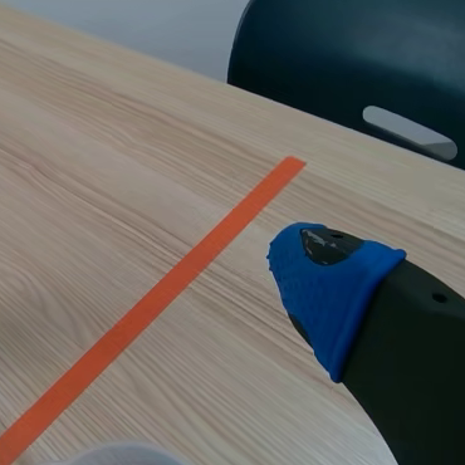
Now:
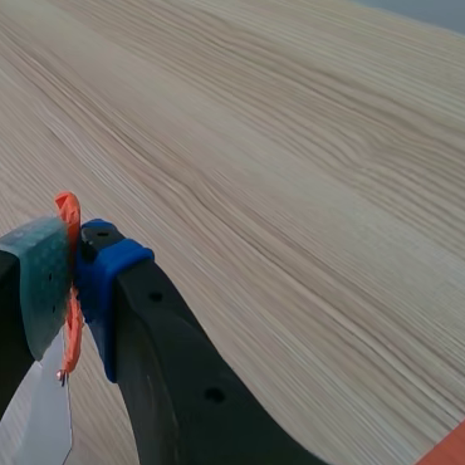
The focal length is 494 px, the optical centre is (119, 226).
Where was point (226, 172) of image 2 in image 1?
[57, 154]
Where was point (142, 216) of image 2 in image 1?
[2, 184]
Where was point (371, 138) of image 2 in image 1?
[144, 130]
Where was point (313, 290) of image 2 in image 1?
[107, 212]
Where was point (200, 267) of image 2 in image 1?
[40, 208]
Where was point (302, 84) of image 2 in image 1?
[105, 102]
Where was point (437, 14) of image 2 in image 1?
[224, 71]
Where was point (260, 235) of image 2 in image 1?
[77, 187]
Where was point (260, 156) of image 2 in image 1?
[78, 144]
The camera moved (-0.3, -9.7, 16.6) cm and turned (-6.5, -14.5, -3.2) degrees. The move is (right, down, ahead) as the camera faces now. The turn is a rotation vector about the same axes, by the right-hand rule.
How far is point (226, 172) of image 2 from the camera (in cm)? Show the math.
Match in image 1: (57, 154)
Lens distortion: small
With the camera's turn undone = (57, 154) rotated by (6.5, 14.5, 3.2) degrees = (189, 95)
Parallax in y = 95 - 172 = -77 px
Pixels from centre = 95 - 226 = -131 px
Depth = (focal length * move down - pixels from centre * move ahead) / parallax = (494 * (-9.7) - (-131) * 16.6) / (-77) = (-4791.8 - (-2174.6)) / (-77) = -2617.2 / (-77) = 34.0 cm
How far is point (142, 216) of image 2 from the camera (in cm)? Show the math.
Match in image 1: (2, 184)
Lens distortion: small
With the camera's turn undone = (2, 184) rotated by (6.5, 14.5, 3.2) degrees = (132, 125)
Parallax in y = 125 - 216 = -91 px
Pixels from centre = 125 - 226 = -101 px
Depth = (focal length * move down - pixels from centre * move ahead) / parallax = (494 * (-9.7) - (-101) * 16.6) / (-91) = (-4791.8 - (-1676.6)) / (-91) = -3115.2 / (-91) = 34.2 cm
